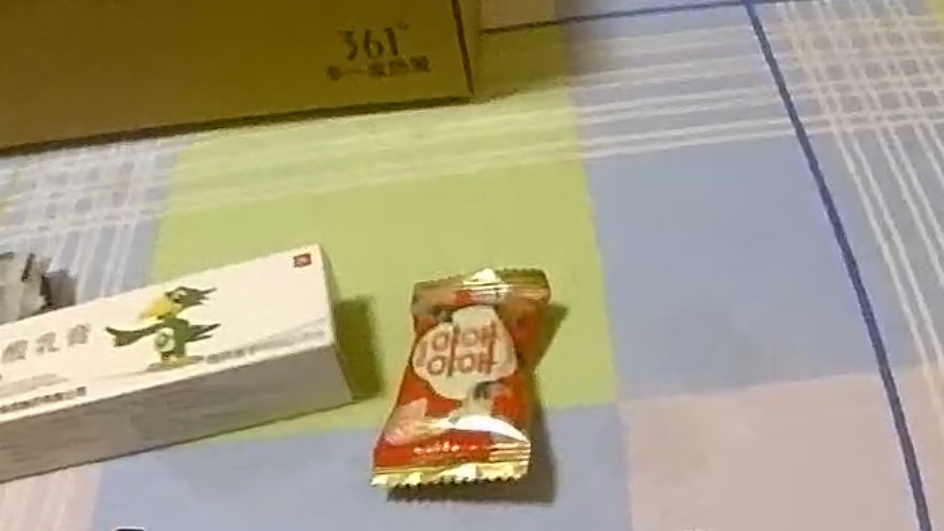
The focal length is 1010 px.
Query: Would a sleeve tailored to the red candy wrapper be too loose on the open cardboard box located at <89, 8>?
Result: No
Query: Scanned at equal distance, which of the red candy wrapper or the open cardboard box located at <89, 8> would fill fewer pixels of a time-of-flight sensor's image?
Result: The red candy wrapper
